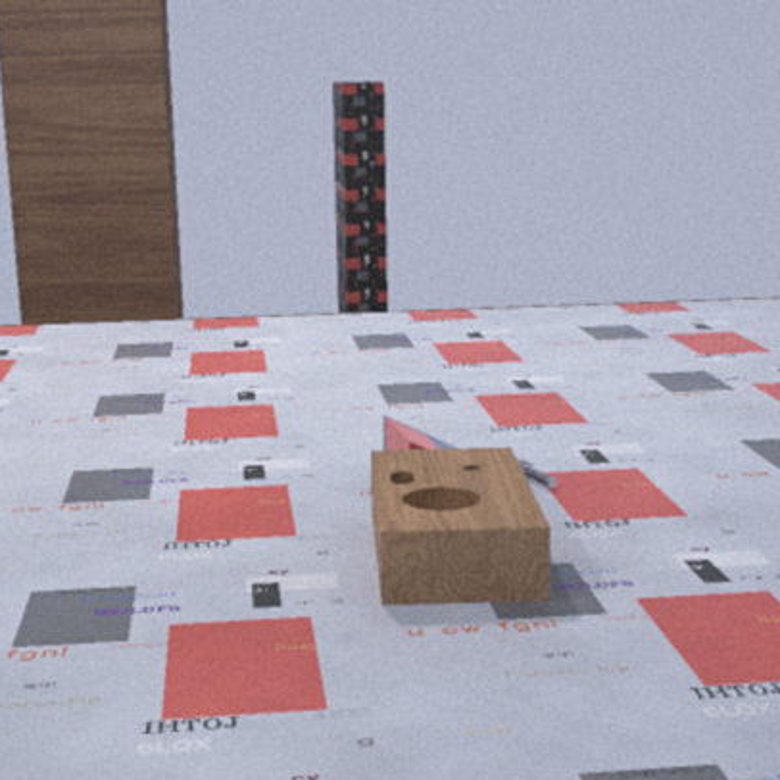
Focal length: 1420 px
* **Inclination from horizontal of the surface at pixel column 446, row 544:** 90 degrees
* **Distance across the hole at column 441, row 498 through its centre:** 0.037 m
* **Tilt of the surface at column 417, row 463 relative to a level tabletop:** 1 degree
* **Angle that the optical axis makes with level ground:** 13 degrees
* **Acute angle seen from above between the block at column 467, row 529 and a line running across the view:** 87 degrees
